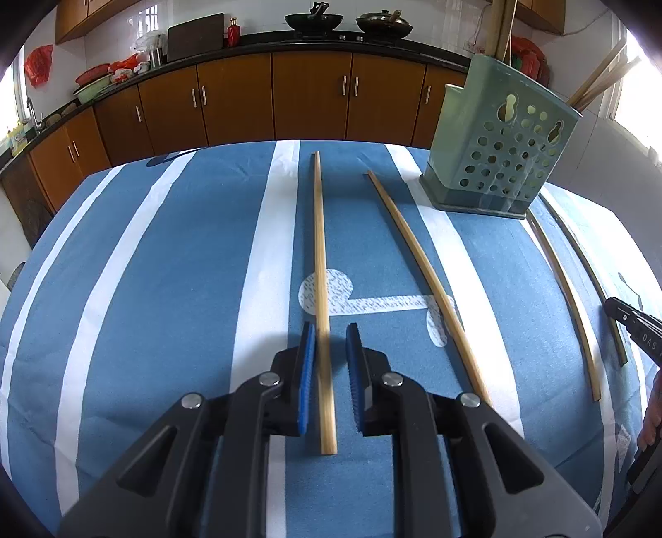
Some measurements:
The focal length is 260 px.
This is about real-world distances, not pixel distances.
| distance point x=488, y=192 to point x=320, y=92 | 46.4 in |
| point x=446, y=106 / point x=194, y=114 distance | 53.9 in |
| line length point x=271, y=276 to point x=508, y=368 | 6.4 in |
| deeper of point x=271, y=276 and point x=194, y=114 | Point x=194, y=114 |
